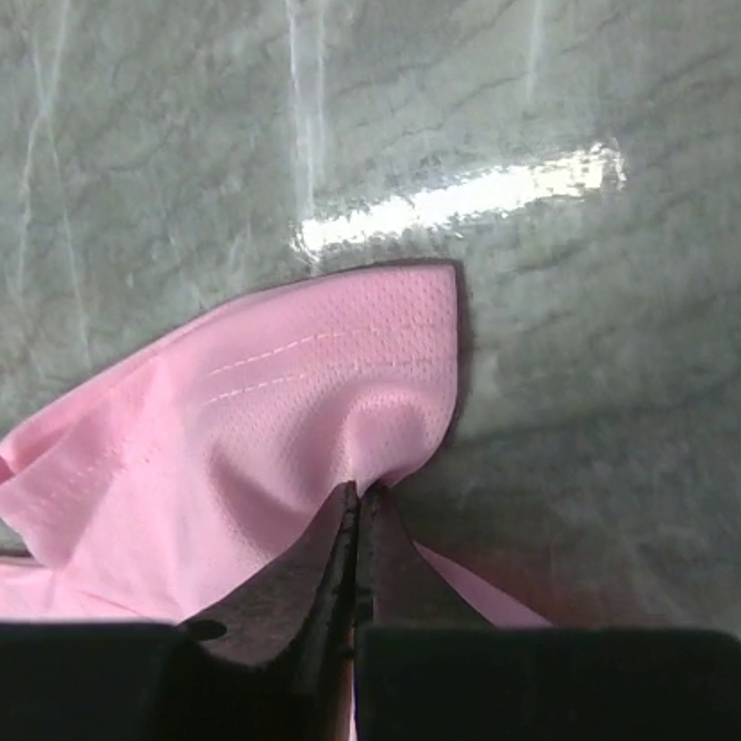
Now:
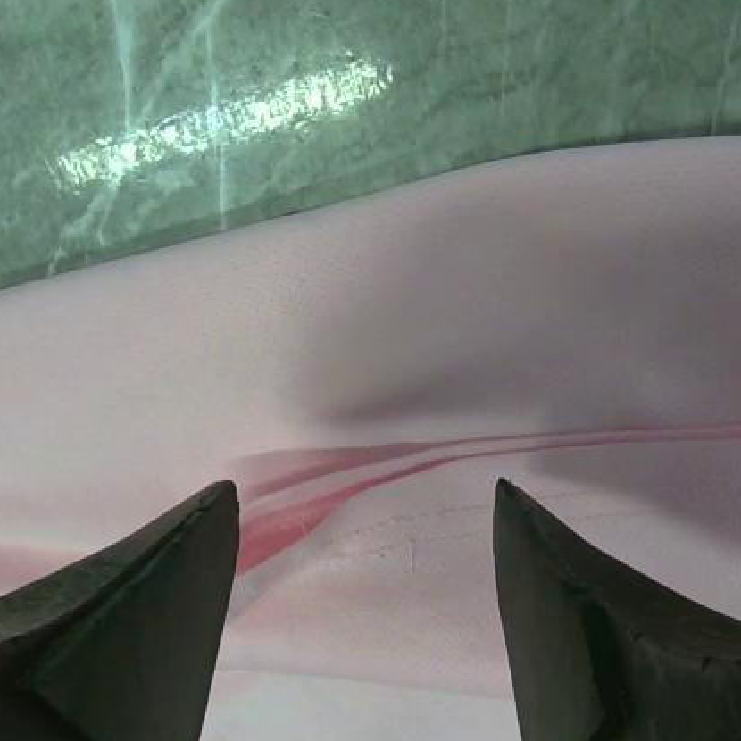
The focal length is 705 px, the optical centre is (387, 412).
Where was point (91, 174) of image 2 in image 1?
out of view
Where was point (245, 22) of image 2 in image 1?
out of view
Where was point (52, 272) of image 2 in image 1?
out of view
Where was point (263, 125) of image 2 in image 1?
out of view
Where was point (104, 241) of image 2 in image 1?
out of view
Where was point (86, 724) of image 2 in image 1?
on the gripper
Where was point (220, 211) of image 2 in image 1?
out of view
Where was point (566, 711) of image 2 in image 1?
on the gripper
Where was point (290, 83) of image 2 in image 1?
out of view
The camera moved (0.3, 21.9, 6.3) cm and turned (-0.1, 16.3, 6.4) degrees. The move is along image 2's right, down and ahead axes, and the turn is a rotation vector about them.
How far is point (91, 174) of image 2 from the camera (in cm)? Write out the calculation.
Same point in image 1: out of view, so can't triangulate
Depth ≈ 15.9 cm
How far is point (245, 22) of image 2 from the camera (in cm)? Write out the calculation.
Same point in image 1: out of view, so can't triangulate
Depth ≈ 13.8 cm
